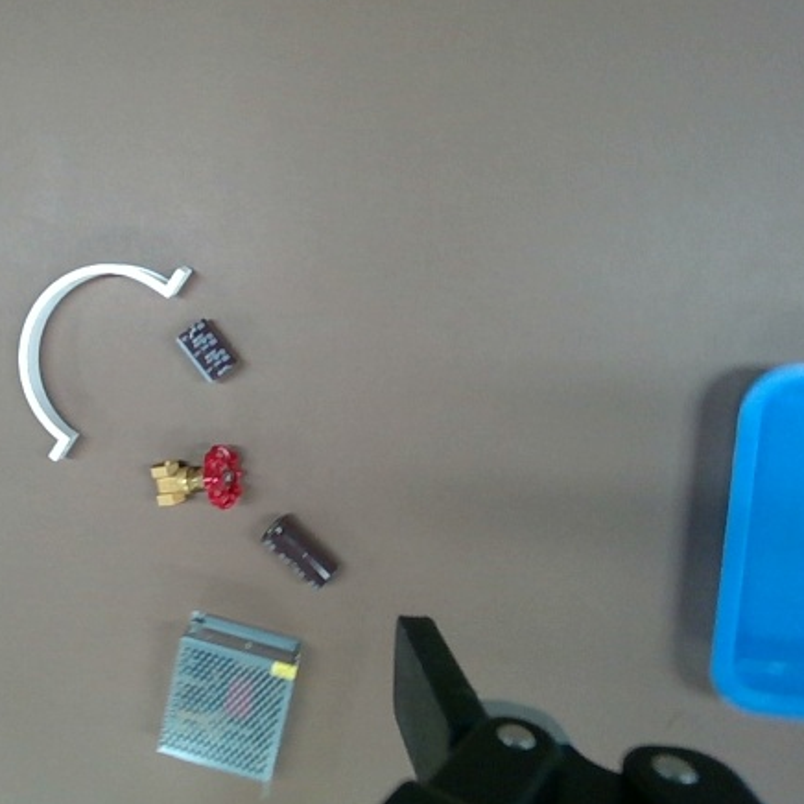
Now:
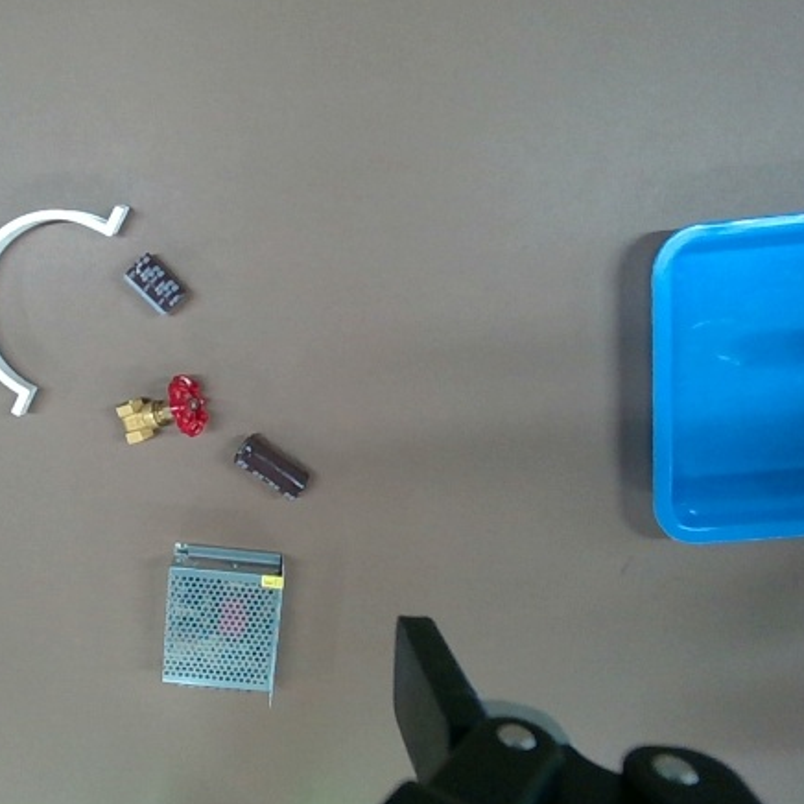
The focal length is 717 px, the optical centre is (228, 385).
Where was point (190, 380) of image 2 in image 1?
[229, 452]
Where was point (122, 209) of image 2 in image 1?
[184, 271]
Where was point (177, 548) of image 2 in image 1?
[194, 616]
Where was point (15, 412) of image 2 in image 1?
[52, 456]
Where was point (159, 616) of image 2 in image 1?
[165, 683]
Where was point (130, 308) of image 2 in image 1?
[178, 371]
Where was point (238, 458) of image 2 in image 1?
[267, 537]
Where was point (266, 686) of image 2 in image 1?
[264, 775]
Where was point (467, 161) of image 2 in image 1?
[547, 266]
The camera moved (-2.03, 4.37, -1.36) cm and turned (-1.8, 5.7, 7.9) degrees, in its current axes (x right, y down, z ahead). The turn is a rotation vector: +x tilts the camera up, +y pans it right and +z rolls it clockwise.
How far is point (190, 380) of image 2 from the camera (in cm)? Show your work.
In image 1: (229, 452)
Lens distortion: small
Corrected for the turn = (229, 452) rotated by (1.8, -5.7, -7.9) degrees = (165, 434)
Disparity in y = 434 - 380 = 54 px
Pixels from centre = 434 - 385 = 49 px
Depth = (focal length · move down - pixels from centre · move ahead) / disparity = (717 · 4.37 - 49 · (-1.36)) / 54 = (3133.29 - (-66.64)) / 54 = 3199.93 / 54 = 59.3 cm
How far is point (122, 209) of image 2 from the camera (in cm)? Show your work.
In image 1: (184, 271)
Lens distortion: small
Corrected for the turn = (184, 271) rotated by (1.8, -5.7, -7.9) degrees = (94, 259)
Disparity in y = 259 - 209 = 50 px
Pixels from centre = 259 - 385 = -126 px
Depth = (focal length · move down - pixels from centre · move ahead) / disparity = (717 · 4.37 - (-126) · (-1.36)) / 50 = (3133.29 - 171.36) / 50 = 2961.93 / 50 = 59.2 cm
